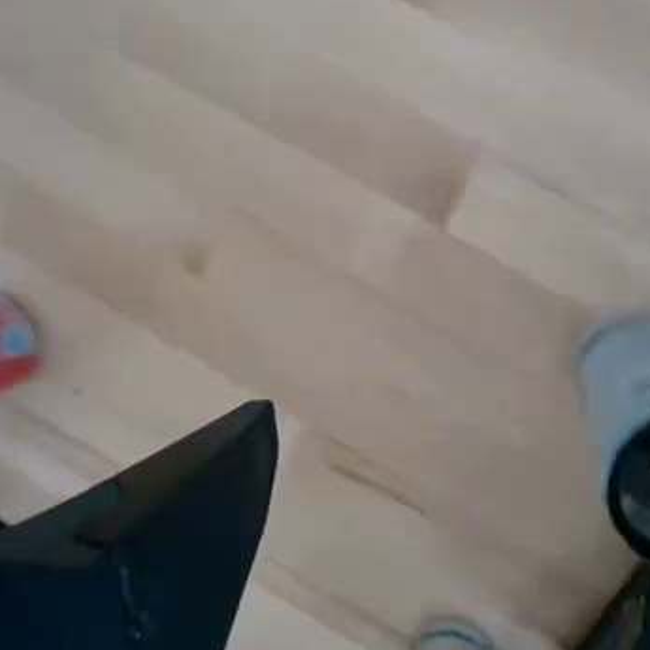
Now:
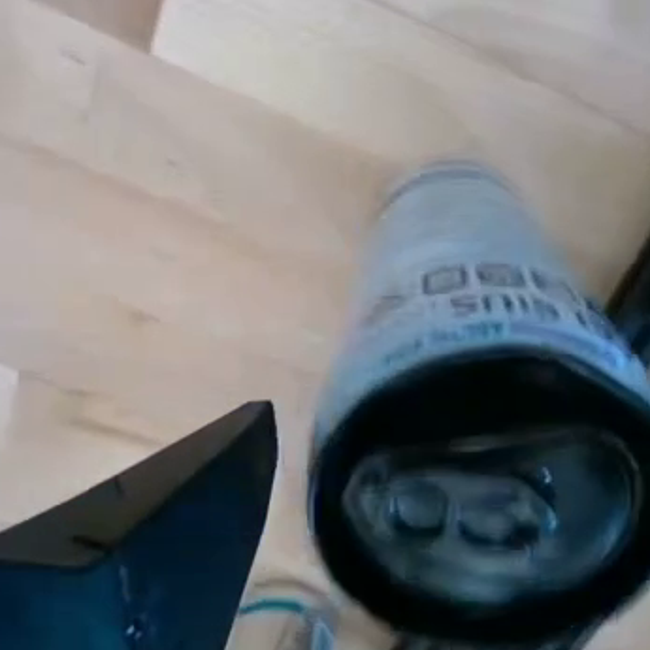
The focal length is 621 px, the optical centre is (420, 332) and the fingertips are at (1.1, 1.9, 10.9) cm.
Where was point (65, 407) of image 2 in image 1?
[329, 453]
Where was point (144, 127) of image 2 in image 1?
[430, 274]
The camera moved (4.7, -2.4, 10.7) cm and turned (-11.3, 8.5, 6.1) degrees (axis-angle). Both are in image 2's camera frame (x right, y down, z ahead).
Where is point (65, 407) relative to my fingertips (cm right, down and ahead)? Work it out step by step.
In image 1: (329, 453)
Lens distortion: small
Corrected for the turn = (329, 453) rotated by (11.3, -8.5, -6.1) degrees = (242, 345)
Disparity in x = 242 - 65 = 177 px
Pixels from centre = 242 - 420 = -178 px
Depth = (focal length * move right - pixels from centre * move ahead) / disparity = (621 * 4.7 - (-178) * 10.7) / 177 = (2918.7 - (-1904.6)) / 177 = 4823.3 / 177 = 27.3 cm
Right of the camera: about -15.8 cm
Down from the camera: about 3.3 cm
Offset = (right, down, depth) - fingertips = (-15.8, 3.3, 27.3) - (1.1, 1.9, 10.9) = (-16.9, 1.4, 16.4) cm
If I closed now, would that point be between the fingertips? no
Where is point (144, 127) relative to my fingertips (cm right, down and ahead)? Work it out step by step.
In image 1: (430, 274)
Lens distortion: small
Corrected for the turn = (430, 274) rotated by (11.3, -8.5, -6.1) degrees = (322, 150)
Disparity in x = 322 - 144 = 178 px
Pixels from centre = 322 - 420 = -98 px
Depth = (focal length * move right - pixels from centre * move ahead) / disparity = (621 * 4.7 - (-98) * 10.7) / 178 = (2918.7 - (-1048.6)) / 178 = 3967.3 / 178 = 22.3 cm
Right of the camera = (x - centre x) * depth / focal length = (144 - 420) * 22.3 / 621 = -9.9 cm
Down from the camera = (y - centre y) * depth / focal length = (127 - 332) * 22.3 / 621 = -7.4 cm
Offset = (right, down, depth) - fingertips = (-9.9, -7.4, 22.3) - (1.1, 1.9, 10.9) = (-11.0, -9.3, 11.4) cm
If I closed now, would that point be between the fingertips? no
